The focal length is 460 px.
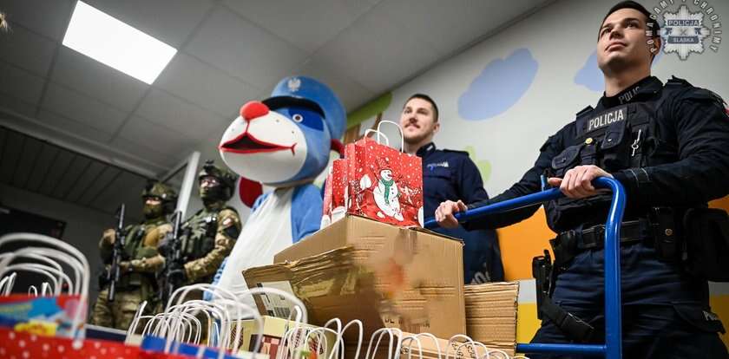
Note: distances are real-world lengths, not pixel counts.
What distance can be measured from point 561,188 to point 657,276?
252 mm

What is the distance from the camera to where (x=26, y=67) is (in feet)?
9.62

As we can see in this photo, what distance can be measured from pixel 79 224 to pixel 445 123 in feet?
16.8

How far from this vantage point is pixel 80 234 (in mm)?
5539

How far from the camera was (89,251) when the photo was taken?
18.3 feet

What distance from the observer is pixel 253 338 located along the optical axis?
0.86 meters

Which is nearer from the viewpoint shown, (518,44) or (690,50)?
(690,50)

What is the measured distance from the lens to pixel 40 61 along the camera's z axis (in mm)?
2844

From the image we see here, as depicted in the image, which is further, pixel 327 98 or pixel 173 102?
pixel 173 102

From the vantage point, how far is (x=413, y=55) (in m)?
2.45

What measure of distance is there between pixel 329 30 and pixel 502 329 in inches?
72.3

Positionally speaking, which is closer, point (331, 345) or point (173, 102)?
point (331, 345)

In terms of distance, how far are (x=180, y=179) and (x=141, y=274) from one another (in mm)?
1380

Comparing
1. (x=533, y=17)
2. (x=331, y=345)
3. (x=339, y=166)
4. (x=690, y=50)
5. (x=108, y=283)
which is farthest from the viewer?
(x=108, y=283)

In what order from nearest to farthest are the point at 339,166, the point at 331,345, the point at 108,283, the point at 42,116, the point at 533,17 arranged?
the point at 331,345, the point at 339,166, the point at 533,17, the point at 108,283, the point at 42,116

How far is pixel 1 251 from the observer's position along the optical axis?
61 cm

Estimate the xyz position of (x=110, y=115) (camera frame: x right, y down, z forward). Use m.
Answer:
(-1.86, -0.47, 3.38)

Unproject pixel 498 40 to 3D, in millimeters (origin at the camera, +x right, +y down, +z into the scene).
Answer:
(643, -668, 2211)

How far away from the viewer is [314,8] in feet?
7.25

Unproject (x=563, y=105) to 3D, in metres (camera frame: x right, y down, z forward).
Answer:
(0.77, -0.29, 1.79)

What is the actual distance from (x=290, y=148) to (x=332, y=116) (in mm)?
372

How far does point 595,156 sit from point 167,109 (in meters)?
2.88

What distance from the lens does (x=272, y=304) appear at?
99cm
